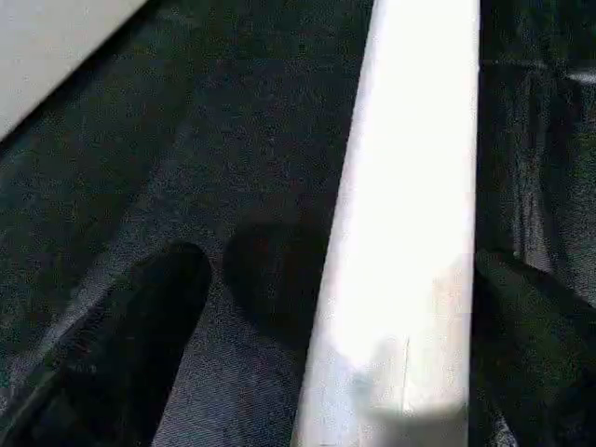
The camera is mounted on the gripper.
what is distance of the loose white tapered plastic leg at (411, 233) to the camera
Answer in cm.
About 8.3 cm.
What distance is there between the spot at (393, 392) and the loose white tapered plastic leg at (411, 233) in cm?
About 3.4 cm.
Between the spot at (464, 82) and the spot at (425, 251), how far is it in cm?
About 5.2 cm.
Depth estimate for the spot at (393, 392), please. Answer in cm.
About 7.1 cm.
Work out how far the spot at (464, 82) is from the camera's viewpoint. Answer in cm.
About 10.1 cm.
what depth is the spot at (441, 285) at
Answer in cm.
About 7.9 cm.
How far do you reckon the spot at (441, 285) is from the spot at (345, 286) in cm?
About 2.1 cm.
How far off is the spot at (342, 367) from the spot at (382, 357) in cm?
About 0.8 cm.
